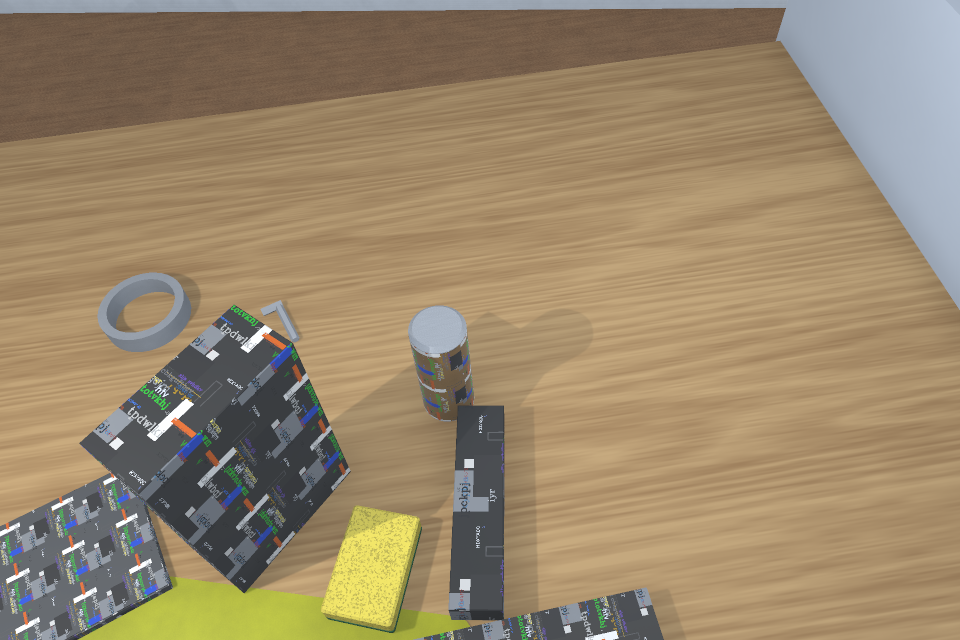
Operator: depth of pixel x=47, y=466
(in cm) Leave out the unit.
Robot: 74.8
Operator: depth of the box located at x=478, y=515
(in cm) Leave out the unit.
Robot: 66.0
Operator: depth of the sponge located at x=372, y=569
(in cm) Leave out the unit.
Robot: 64.4
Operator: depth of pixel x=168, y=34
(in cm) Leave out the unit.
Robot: 260.8
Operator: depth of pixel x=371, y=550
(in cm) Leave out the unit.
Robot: 65.4
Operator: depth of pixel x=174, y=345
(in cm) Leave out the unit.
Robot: 82.9
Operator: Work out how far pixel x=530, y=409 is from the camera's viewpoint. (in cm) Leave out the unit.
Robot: 76.0
